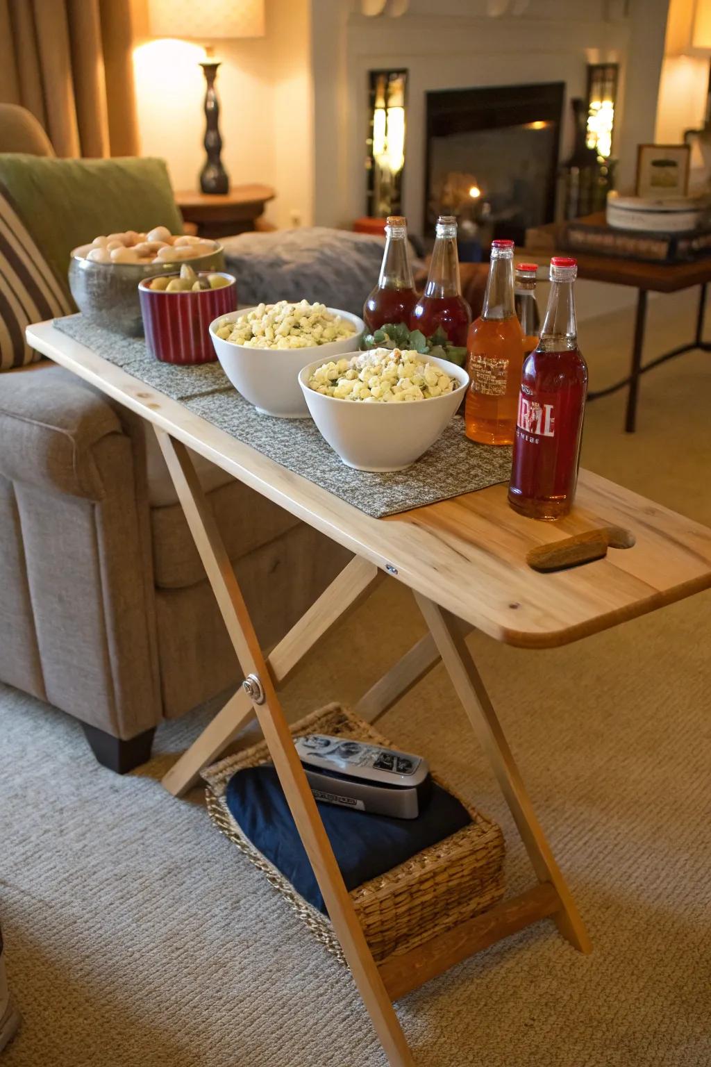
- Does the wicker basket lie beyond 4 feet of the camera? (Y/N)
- Y.
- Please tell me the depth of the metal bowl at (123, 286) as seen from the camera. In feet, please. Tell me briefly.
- 7.0 feet or so.
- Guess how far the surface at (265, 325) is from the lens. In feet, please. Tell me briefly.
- The camera is 6.1 feet from the surface at (265, 325).
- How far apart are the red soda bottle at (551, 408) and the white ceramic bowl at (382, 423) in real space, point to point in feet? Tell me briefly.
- About 0.6 feet, straight-line.
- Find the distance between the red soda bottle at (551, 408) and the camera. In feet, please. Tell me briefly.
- Roughly 5.2 feet from the viewpoint.
